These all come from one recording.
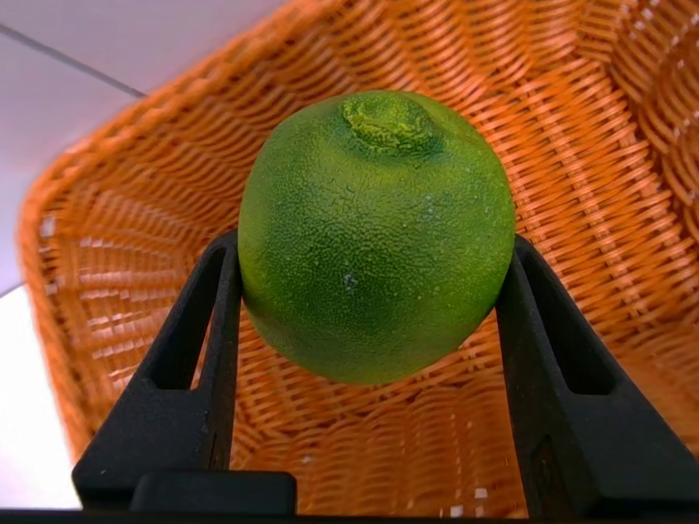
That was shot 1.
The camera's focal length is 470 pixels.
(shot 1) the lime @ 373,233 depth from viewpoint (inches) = 3.6
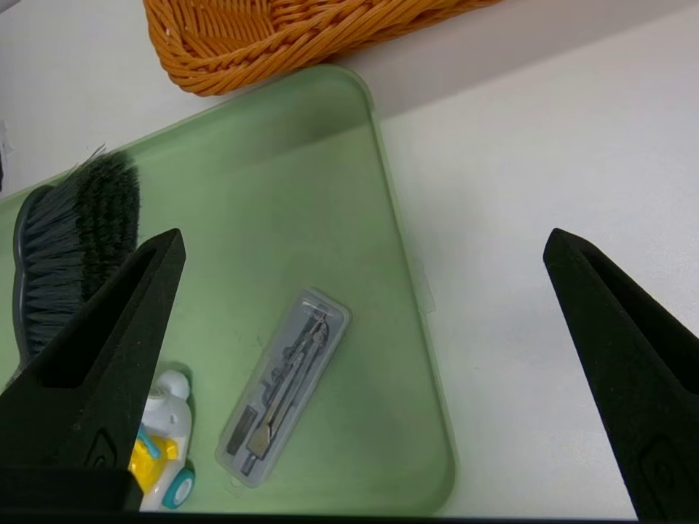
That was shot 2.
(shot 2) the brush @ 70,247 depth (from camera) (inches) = 11.1
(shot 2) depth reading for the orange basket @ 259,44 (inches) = 8.2
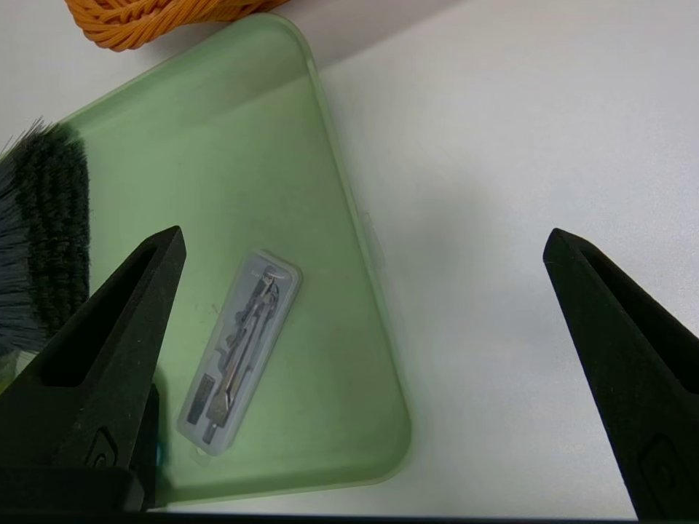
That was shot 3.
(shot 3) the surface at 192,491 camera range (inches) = 11.8
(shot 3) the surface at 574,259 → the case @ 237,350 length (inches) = 8.3
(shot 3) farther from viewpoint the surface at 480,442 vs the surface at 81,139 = surface at 81,139
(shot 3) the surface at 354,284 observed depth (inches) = 10.3
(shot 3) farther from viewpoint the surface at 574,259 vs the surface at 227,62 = surface at 227,62
